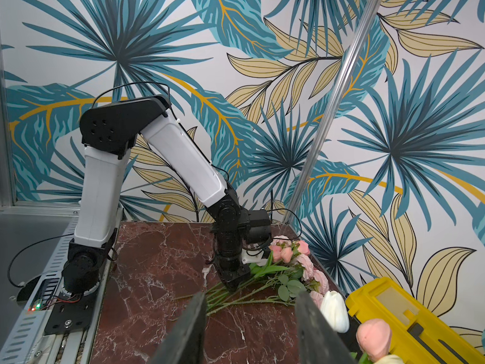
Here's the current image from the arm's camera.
### Is the claim 'the coral-pink tulip at column 373, row 333 is not on the right side of the photo' correct?
no

### When the coral-pink tulip at column 373, row 333 is dragged toward the photo's centre, which side of it leads, right or left?
left

